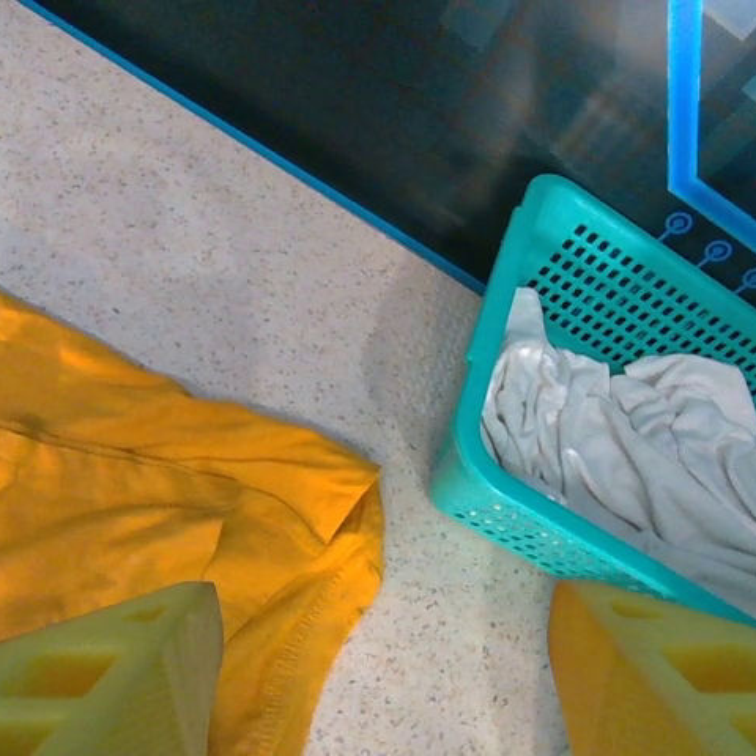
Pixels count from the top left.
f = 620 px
1. Which border of the frame, left or right, lies nearest the white cloth @ (651, 449)?
right
2. Scanning sideways across the image, starting from which edge, right or left, would the white cloth @ (651, 449) turn up sooner?
right
3. If a hand at the photo's centre reaches for the teal basket @ (622, 300), does it go right or left?
right
